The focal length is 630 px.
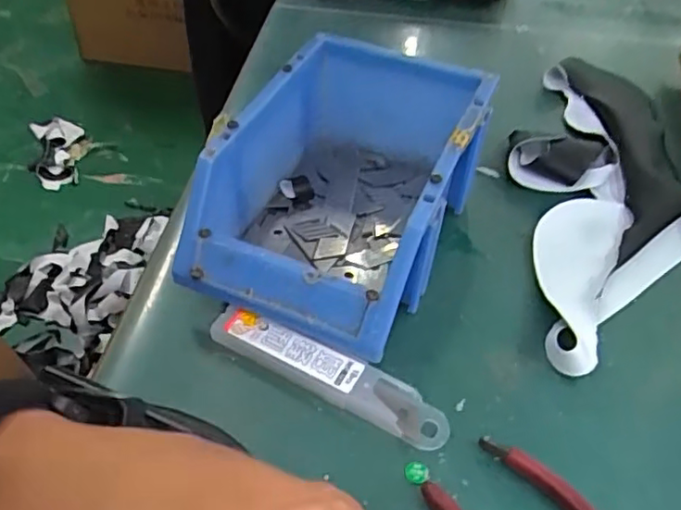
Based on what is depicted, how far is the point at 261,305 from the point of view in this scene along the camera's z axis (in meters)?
0.321

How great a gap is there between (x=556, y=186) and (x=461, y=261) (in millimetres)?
95

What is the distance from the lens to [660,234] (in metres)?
0.396

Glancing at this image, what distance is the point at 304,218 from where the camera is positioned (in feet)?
1.286

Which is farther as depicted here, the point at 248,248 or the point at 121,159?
the point at 121,159

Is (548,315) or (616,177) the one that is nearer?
(548,315)

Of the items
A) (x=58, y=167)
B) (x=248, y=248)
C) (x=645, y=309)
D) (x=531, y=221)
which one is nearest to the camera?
(x=248, y=248)

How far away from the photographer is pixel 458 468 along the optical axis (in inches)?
11.54

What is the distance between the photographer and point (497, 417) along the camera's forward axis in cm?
31.3

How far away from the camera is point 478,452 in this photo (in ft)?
0.979

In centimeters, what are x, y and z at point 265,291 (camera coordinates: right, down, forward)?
(-3.8, 1.8, 31.8)

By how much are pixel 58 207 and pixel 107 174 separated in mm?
140

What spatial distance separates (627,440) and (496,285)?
0.338 feet

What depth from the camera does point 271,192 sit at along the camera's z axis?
40.4 cm

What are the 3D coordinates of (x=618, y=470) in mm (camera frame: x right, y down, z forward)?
(128, 100, 299)

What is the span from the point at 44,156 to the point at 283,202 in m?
1.285

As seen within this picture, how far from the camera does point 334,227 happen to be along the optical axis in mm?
384

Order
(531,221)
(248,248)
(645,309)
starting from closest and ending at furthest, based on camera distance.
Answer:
1. (248,248)
2. (645,309)
3. (531,221)

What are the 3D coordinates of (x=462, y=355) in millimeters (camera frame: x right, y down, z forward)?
(64, 53, 336)

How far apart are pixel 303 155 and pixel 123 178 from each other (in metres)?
1.187

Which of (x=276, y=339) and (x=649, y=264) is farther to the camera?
(x=649, y=264)

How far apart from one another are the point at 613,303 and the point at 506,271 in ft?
0.193

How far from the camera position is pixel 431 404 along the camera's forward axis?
1.027ft
